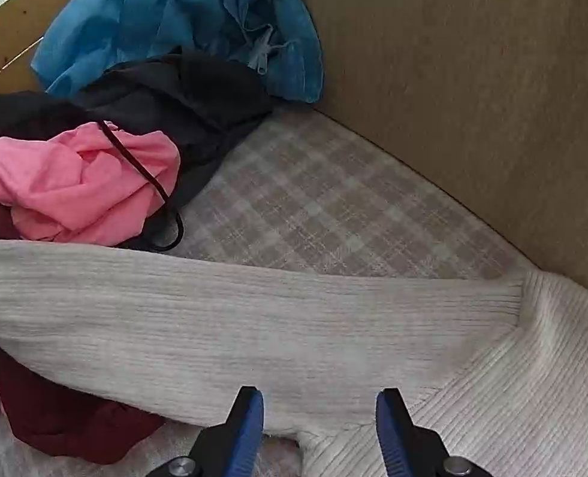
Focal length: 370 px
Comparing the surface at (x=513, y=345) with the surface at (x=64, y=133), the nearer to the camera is the surface at (x=513, y=345).
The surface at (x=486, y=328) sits 0.196 meters from the camera.
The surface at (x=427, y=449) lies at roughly 0.076 meters from the camera.
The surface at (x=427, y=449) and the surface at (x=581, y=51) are 0.199 meters apart.
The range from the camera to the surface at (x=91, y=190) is 0.205 meters.
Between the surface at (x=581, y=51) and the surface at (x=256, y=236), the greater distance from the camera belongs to the surface at (x=256, y=236).
